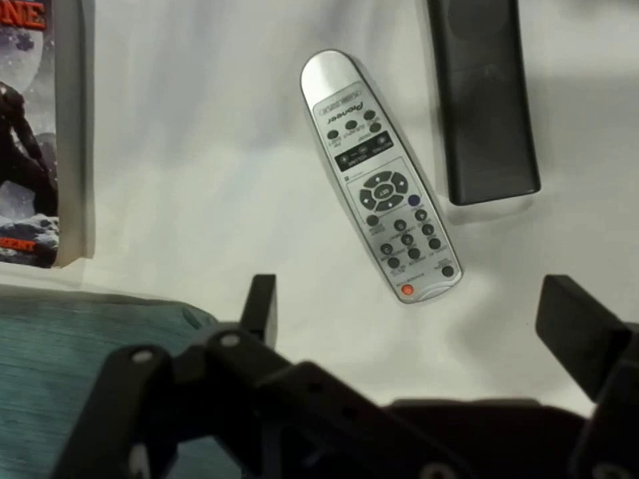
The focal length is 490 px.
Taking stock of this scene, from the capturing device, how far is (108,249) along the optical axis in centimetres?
33.2

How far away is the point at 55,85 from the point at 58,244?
96mm

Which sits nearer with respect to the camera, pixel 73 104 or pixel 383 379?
pixel 73 104

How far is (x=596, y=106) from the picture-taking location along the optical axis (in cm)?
29.7

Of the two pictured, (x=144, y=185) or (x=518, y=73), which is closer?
(x=518, y=73)

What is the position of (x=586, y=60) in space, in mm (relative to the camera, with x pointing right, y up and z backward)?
(158, 106, -292)

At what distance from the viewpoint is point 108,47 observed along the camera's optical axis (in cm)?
30.5

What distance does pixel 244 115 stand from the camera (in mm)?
309

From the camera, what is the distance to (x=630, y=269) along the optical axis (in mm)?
317

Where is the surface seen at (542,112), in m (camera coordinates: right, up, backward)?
(0.136, 0.077, -0.299)

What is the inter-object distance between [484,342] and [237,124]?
219mm

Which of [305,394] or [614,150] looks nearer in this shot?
[305,394]

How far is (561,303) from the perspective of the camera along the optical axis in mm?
145

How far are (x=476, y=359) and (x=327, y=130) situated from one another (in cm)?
18.4

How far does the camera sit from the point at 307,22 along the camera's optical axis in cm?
29.6

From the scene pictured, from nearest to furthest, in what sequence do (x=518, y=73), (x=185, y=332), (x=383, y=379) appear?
(x=518, y=73) < (x=185, y=332) < (x=383, y=379)

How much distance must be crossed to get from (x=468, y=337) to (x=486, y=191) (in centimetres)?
10.3

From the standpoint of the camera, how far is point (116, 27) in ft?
0.993

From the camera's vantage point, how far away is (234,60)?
303 mm

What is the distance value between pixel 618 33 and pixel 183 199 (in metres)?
0.283

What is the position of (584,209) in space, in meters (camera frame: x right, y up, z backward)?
(0.167, 0.019, -0.310)

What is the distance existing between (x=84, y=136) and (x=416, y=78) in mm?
214

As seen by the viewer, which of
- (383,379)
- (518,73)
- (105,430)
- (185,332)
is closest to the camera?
(105,430)
